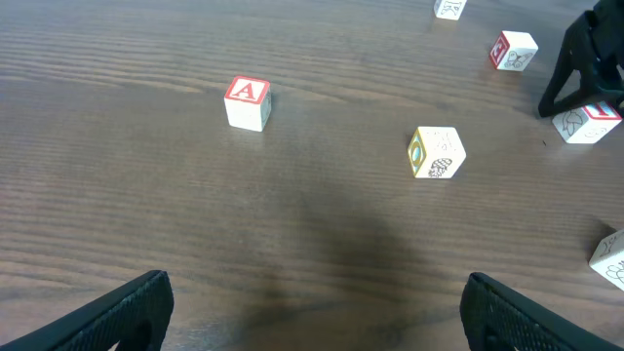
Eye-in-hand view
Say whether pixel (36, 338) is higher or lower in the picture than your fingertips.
lower

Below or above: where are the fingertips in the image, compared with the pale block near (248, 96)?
below

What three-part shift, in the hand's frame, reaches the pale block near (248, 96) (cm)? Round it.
5 cm left, then 2 cm up, then 18 cm forward

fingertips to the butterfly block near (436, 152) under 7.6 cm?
no

